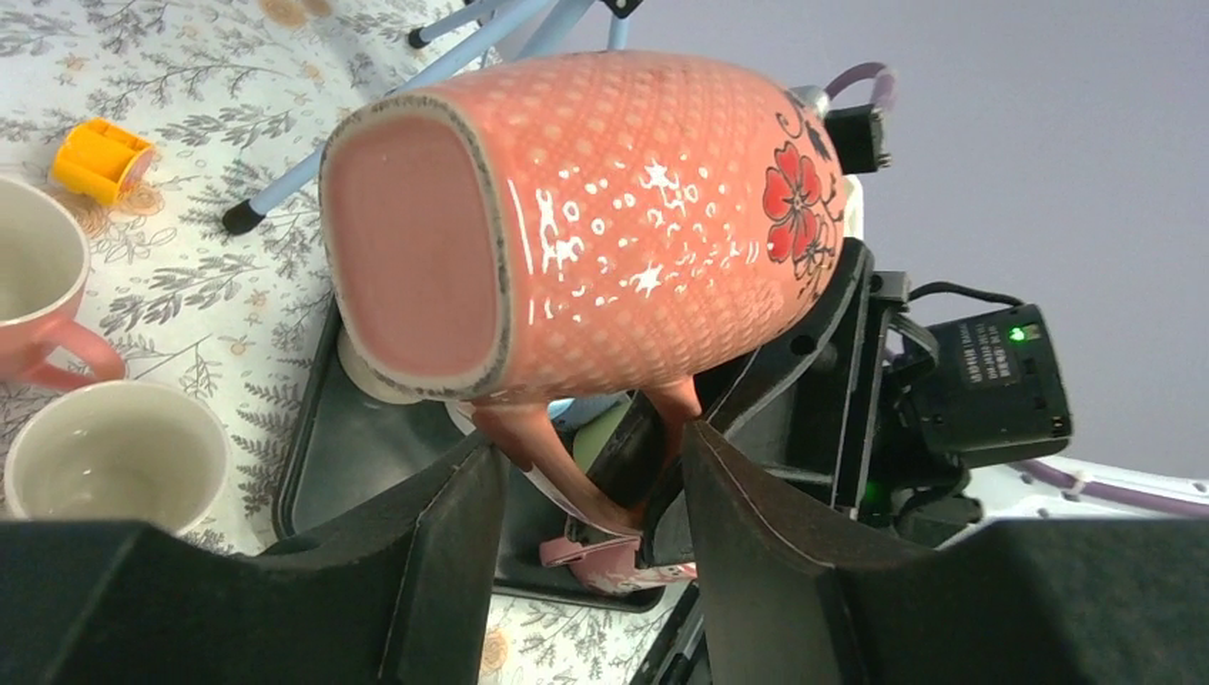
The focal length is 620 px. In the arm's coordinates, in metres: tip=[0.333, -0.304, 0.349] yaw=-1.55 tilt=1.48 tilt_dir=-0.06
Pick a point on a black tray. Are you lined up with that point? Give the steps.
Black tray: at (367, 443)
Where the gripper would land, going straight down: (598, 426)
Offset right in the picture ≈ 0.048 m, ignoring height (the point only appears left of the landing spot because of the viewpoint)
Offset up in the picture ≈ 0.122 m, ignoring height (the point only appears below the landing spot because of the viewpoint)
Picture right, in the arm's axes = (cos(yaw), sin(yaw)) = (cos(-1.55), sin(-1.55)) = (0.021, -1.000)
Picture up, in the arm's axes = (-sin(yaw), cos(yaw)) = (1.000, 0.021)
Move = offset right × picture right + offset up × picture up = 0.048 × (0.021, -1.000) + 0.122 × (1.000, 0.021) = (0.123, -0.045) m
Goal = tip + move = (0.333, -0.304) + (0.123, -0.045) = (0.456, -0.349) m
Distance to move = √(0.123² + (-0.045)²) = 0.131 m
Lined up (within 0.02 m)? 0.131 ≥ 0.02, so no
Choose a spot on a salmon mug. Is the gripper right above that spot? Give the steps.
Salmon mug: at (585, 200)
Where the gripper would land, going straight down: (598, 426)
Offset right in the picture ≈ -0.046 m
Offset up in the picture ≈ 0.003 m
Picture right, in the arm's axes = (cos(yaw), sin(yaw)) = (cos(-1.55), sin(-1.55)) = (0.021, -1.000)
Picture up, in the arm's axes = (-sin(yaw), cos(yaw)) = (1.000, 0.021)
Move = offset right × picture right + offset up × picture up = -0.046 × (0.021, -1.000) + 0.003 × (1.000, 0.021) = (0.002, 0.046) m
Goal = tip + move = (0.333, -0.304) + (0.002, 0.046) = (0.335, -0.258) m
Distance to move = √(0.002² + 0.046²) = 0.046 m
Lined up (within 0.02 m)? 0.046 ≥ 0.02, so no
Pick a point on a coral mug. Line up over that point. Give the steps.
Coral mug: at (43, 243)
Where the gripper would land, going straight down: (598, 426)
Offset right in the picture ≈ -0.157 m
Offset up in the picture ≈ 0.145 m
Picture right, in the arm's axes = (cos(yaw), sin(yaw)) = (cos(-1.55), sin(-1.55)) = (0.021, -1.000)
Picture up, in the arm's axes = (-sin(yaw), cos(yaw)) = (1.000, 0.021)
Move = offset right × picture right + offset up × picture up = -0.157 × (0.021, -1.000) + 0.145 × (1.000, 0.021) = (0.142, 0.160) m
Goal = tip + move = (0.333, -0.304) + (0.142, 0.160) = (0.475, -0.144) m
Distance to move = √(0.142² + 0.160²) = 0.214 m
Lined up to begin with (within 0.02 m)? 0.214 ≥ 0.02, so no
